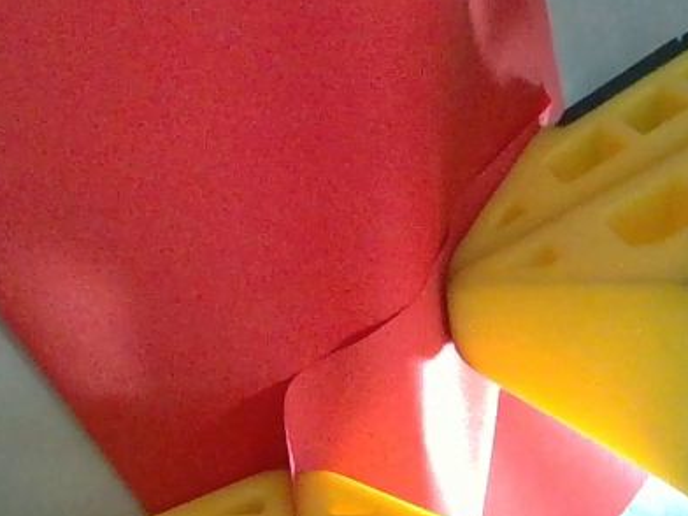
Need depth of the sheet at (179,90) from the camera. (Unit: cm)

I'd estimate 7.4 centimeters.

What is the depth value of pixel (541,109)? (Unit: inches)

The camera is 4.8 inches from pixel (541,109).

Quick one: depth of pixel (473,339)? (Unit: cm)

Estimated at 10.3 centimeters.

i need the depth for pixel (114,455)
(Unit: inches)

3.0 inches from the camera.

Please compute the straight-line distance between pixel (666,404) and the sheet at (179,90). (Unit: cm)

I get 6.7 centimeters.

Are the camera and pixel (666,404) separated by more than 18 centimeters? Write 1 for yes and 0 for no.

0

